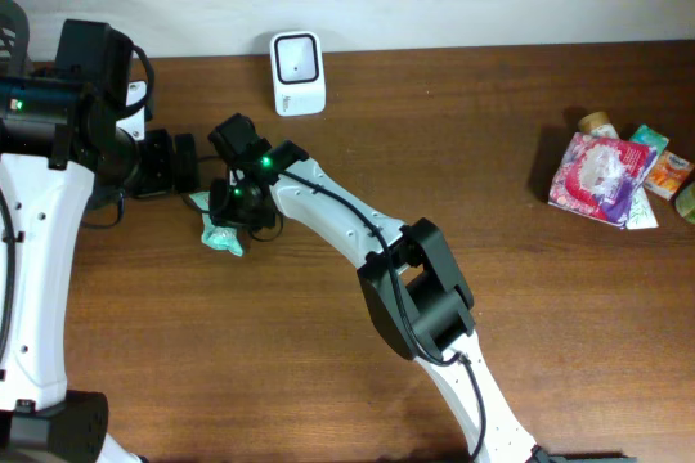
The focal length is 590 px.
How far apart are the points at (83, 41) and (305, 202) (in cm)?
27.7
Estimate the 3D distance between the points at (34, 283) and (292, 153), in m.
0.368
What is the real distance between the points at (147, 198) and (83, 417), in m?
0.234
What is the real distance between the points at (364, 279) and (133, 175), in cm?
24.3
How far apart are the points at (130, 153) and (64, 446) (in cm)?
26.0
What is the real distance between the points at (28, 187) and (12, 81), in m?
0.082
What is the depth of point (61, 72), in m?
0.485
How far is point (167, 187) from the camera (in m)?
0.591
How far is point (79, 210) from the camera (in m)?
0.451
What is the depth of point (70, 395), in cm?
47.7
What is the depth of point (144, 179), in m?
0.593
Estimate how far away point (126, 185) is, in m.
0.574
